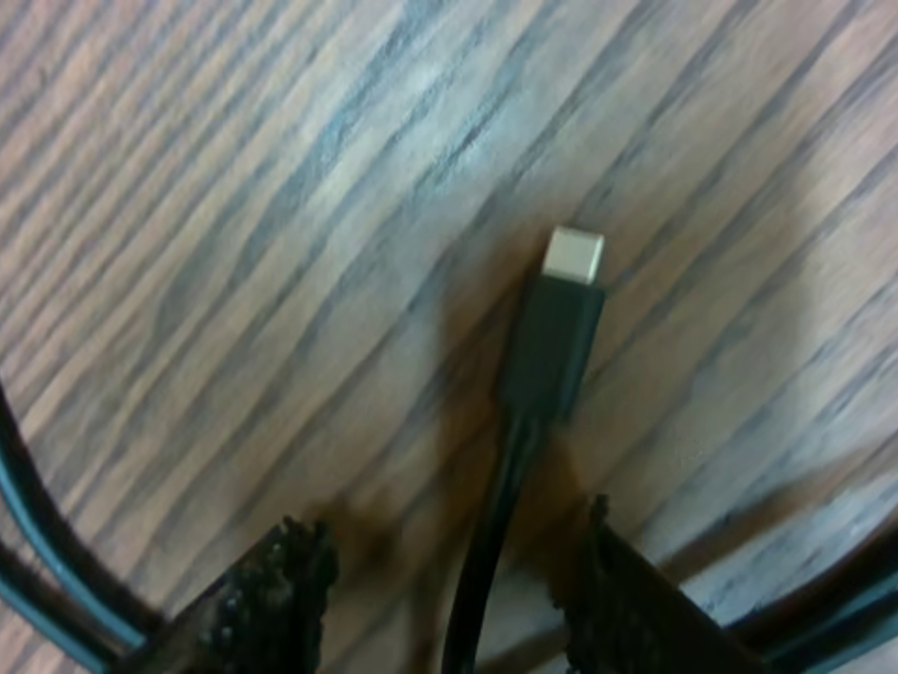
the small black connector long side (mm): 29
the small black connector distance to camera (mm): 89
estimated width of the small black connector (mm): 11
